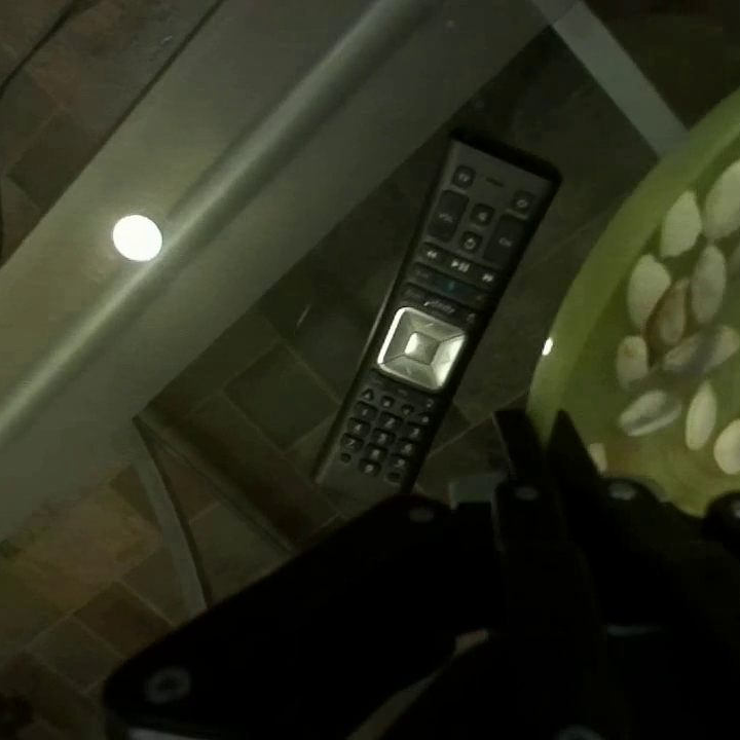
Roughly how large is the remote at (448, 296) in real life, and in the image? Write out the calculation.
True size ≈ 18.2 cm
Edge pixels: (364, 497), (510, 150)
Apparent size = sqrt((510 - 364)^2 + (497 - 150)^2) = 376 px
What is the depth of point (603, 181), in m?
0.360
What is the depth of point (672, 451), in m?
0.206
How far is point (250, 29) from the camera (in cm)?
33.7
